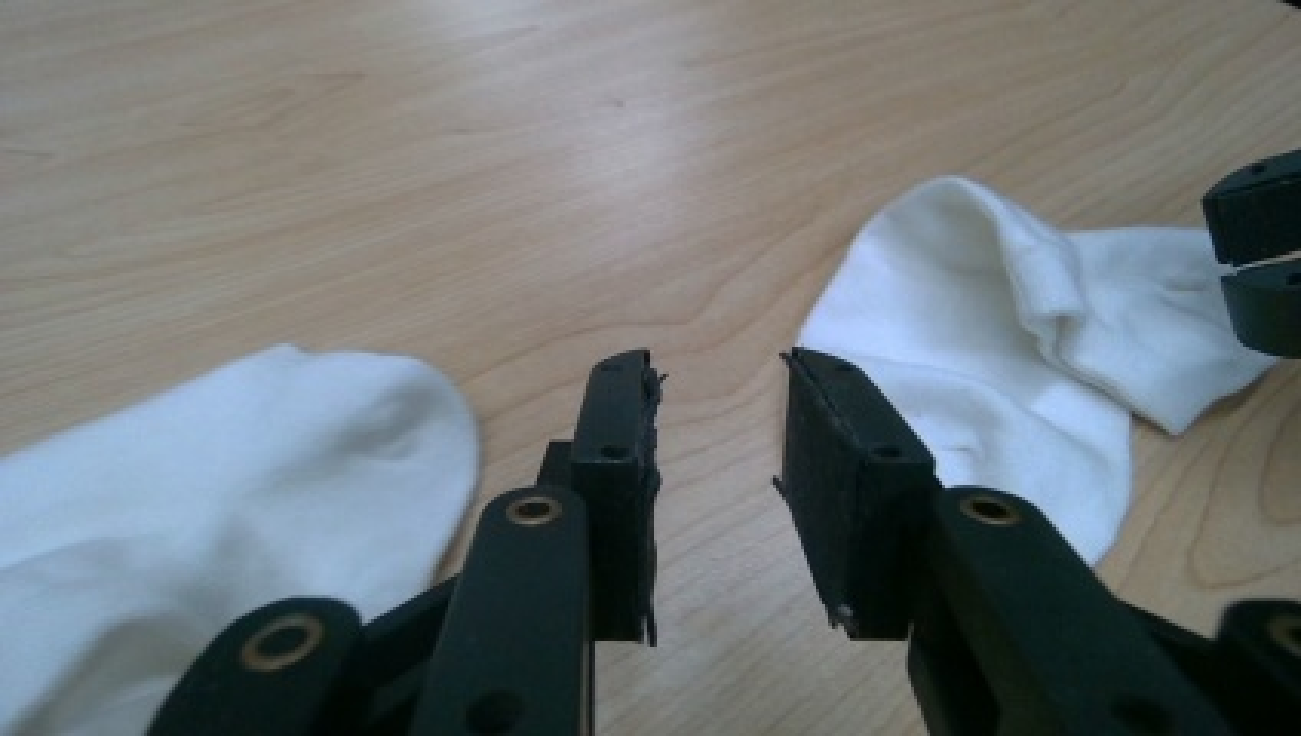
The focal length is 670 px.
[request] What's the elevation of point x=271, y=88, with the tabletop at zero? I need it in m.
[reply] 0.000 m
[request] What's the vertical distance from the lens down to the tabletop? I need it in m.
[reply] 0.135 m
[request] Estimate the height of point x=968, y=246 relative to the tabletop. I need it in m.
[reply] 0.020 m
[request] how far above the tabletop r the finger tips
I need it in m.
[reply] 0.040 m
